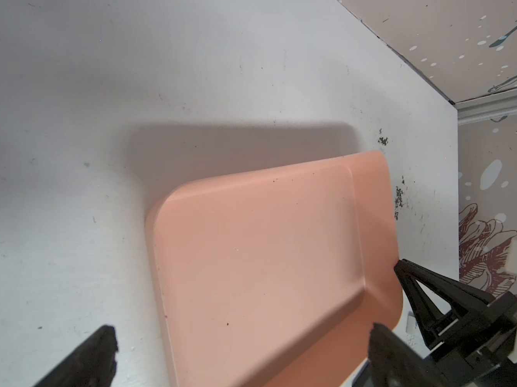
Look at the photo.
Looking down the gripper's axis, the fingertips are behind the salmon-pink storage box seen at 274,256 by 5.0 inches.
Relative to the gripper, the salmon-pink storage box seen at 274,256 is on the right.
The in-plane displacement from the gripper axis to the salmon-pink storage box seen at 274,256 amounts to 1.2 inches right and 2.8 inches down.
